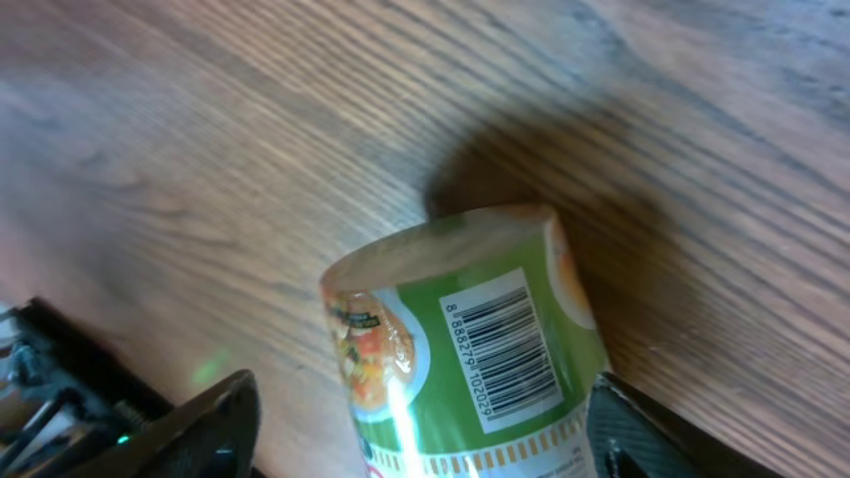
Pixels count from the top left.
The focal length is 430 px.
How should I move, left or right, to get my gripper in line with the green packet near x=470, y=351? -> right
